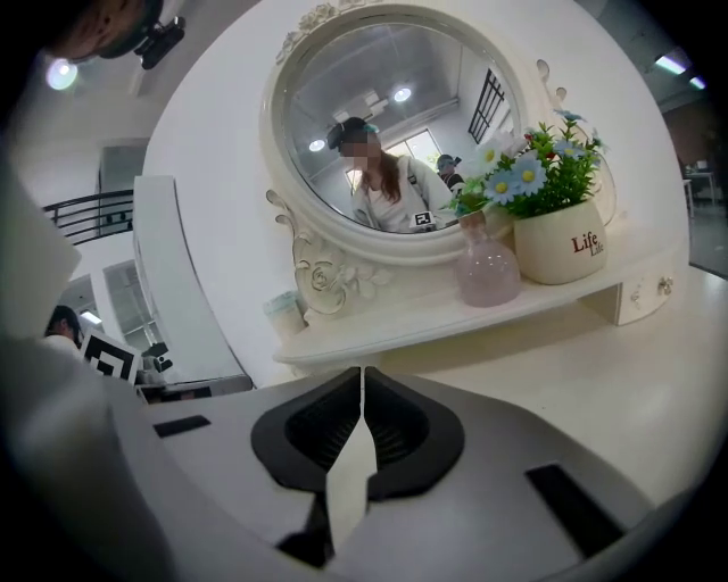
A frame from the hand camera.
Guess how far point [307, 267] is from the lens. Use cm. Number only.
35.1
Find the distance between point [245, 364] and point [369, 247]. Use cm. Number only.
89.1
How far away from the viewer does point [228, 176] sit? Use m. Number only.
0.404
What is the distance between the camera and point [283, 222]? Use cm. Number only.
33.8
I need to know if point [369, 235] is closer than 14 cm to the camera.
No
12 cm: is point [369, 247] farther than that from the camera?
Yes
